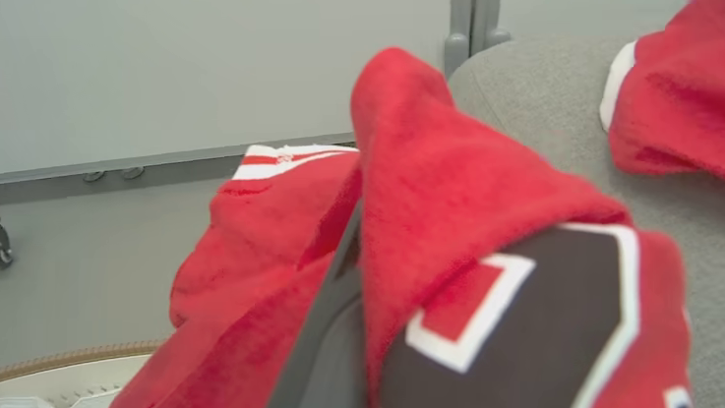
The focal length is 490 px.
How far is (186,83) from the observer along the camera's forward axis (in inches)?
29.08

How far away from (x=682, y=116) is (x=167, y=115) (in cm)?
71.6

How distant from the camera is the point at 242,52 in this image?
2.350 feet

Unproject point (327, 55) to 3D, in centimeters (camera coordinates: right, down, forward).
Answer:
(-5.4, -22.9, 73.2)

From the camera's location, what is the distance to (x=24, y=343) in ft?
2.168

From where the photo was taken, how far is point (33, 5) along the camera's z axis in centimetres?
64.1

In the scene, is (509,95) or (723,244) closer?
(723,244)

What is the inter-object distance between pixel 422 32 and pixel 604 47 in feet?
1.187

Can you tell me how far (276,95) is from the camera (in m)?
0.770

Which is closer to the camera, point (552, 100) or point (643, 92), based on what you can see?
point (643, 92)

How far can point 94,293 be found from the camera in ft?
2.335

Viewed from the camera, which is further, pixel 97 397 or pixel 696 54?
pixel 97 397

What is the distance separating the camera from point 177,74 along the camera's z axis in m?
0.728

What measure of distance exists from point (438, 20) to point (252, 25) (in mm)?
277

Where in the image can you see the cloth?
(442,190)

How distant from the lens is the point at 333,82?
76.3 cm

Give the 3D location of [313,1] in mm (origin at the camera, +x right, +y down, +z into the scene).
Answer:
(-70, -291, 676)

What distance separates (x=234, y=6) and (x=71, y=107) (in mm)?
308
